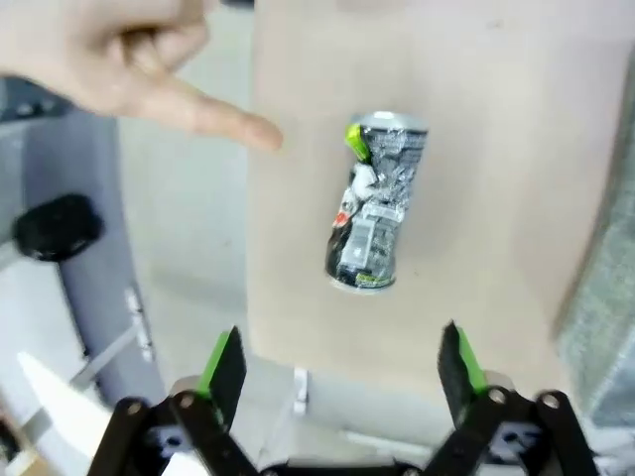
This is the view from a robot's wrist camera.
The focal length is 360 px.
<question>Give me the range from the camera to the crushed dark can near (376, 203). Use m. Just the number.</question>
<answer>0.212</answer>
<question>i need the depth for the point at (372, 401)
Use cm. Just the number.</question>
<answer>157.9</answer>
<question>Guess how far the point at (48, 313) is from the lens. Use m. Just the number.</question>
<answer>1.723</answer>
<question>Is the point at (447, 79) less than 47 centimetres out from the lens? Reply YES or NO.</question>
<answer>YES</answer>
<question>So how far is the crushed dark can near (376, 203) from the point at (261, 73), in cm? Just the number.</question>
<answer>12.8</answer>
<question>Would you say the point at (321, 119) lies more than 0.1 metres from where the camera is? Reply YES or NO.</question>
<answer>YES</answer>
